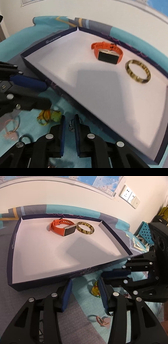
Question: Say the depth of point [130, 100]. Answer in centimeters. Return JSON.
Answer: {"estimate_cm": 14.3}

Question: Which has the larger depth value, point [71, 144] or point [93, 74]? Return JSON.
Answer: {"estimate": "point [93, 74]"}

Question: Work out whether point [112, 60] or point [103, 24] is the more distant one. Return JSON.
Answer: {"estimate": "point [103, 24]"}

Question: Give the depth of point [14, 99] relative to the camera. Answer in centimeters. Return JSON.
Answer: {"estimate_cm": 7.9}

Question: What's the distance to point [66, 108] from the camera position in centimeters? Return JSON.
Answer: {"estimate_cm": 12.9}

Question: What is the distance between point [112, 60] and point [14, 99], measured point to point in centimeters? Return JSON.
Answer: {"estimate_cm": 17.7}

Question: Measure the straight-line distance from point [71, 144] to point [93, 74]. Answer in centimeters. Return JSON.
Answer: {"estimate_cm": 11.8}

